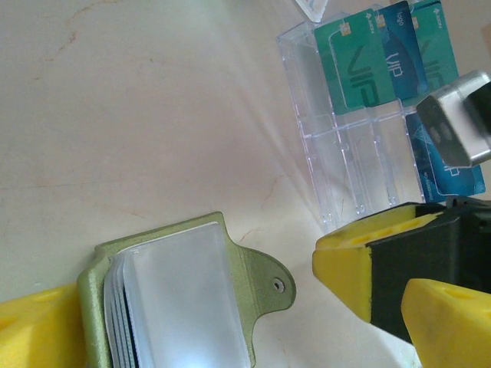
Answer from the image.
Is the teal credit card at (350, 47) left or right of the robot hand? To line up with the teal credit card at (350, 47), the gripper must shift right.
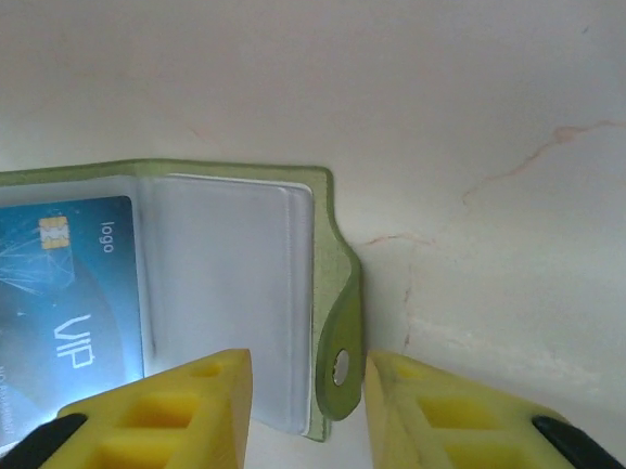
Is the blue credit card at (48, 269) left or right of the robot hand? To line up with the blue credit card at (48, 269), the gripper must shift left.
